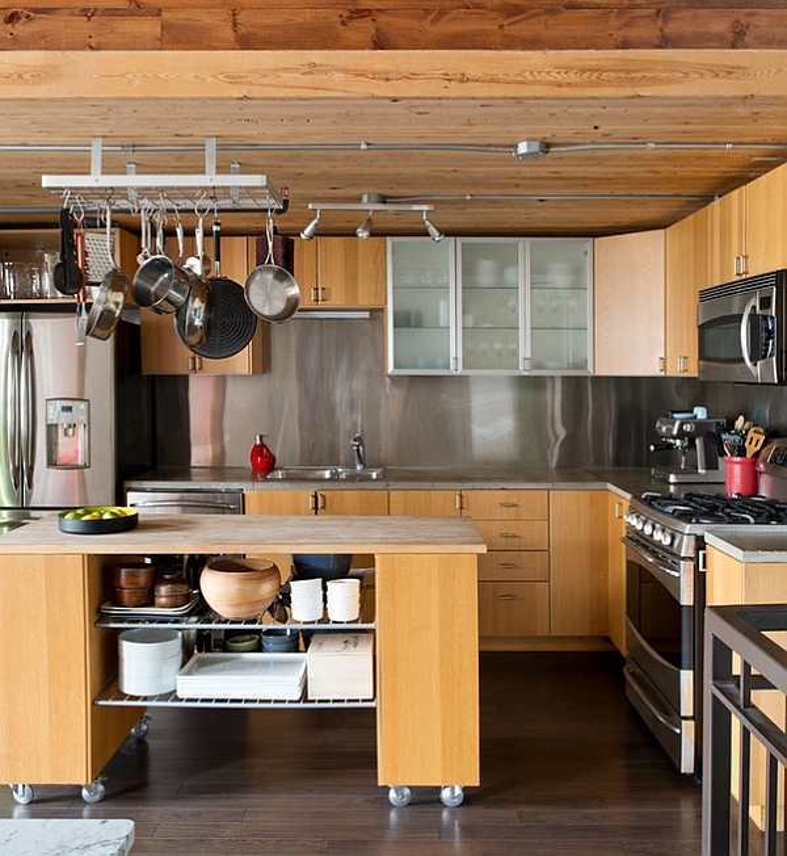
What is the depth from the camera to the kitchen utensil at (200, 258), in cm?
352.3
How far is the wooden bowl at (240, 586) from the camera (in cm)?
301.6
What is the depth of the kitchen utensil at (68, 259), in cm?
326.0
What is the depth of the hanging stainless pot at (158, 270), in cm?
325.4
